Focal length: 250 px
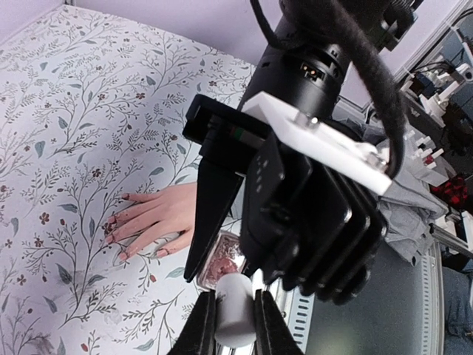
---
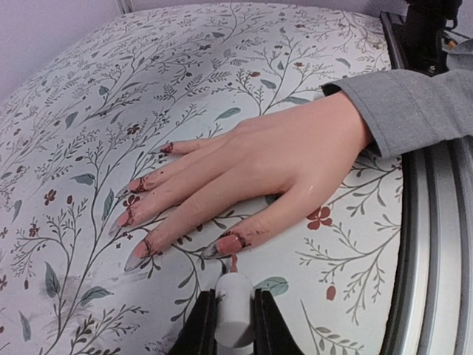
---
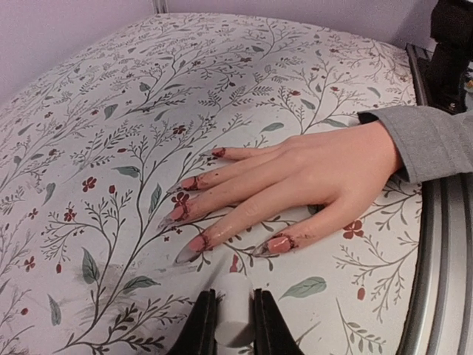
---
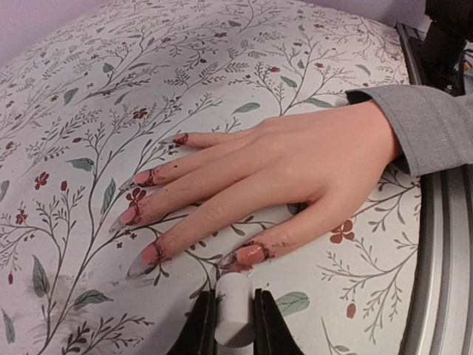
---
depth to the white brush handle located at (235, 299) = 8 centimeters
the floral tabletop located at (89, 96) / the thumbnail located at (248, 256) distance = 23 centimeters
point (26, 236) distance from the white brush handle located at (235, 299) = 16 centimeters
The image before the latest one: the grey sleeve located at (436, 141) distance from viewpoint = 16 centimeters
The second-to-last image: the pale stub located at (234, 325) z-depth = 7 centimeters
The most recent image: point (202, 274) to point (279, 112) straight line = 14 centimeters
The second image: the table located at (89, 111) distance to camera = 27 centimeters
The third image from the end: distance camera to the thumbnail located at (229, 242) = 14 centimeters
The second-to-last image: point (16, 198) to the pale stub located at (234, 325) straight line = 27 centimeters
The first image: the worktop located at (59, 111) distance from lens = 36 centimeters
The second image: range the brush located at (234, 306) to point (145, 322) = 8 centimeters
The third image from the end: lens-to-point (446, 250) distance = 12 centimeters
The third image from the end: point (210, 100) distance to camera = 24 centimeters
